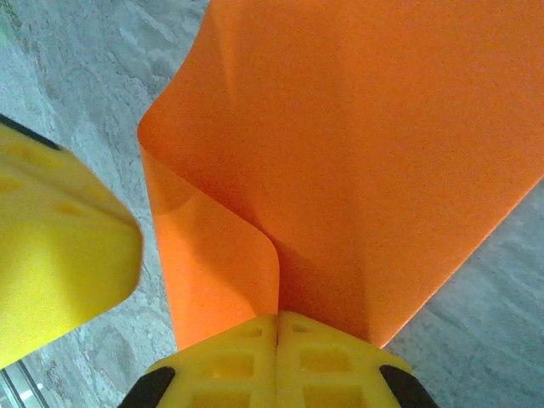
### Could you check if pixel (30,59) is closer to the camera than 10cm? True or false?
False

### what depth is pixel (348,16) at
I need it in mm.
77

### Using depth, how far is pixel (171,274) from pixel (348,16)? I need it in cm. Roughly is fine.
10

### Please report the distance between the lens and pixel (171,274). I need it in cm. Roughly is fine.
12

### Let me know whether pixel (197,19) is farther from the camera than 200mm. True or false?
False

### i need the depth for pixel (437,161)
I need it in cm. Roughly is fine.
7

